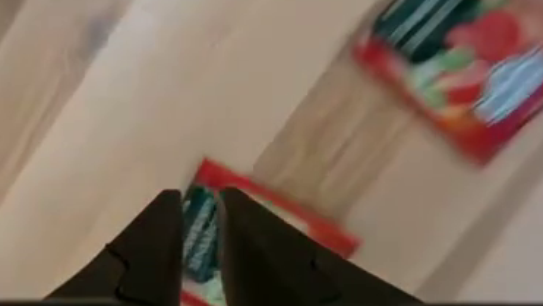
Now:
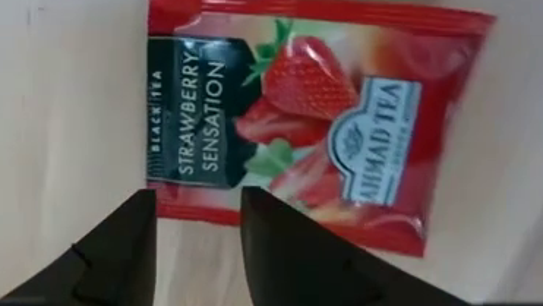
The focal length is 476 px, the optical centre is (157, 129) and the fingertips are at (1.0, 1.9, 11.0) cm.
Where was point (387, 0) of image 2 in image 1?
[320, 212]
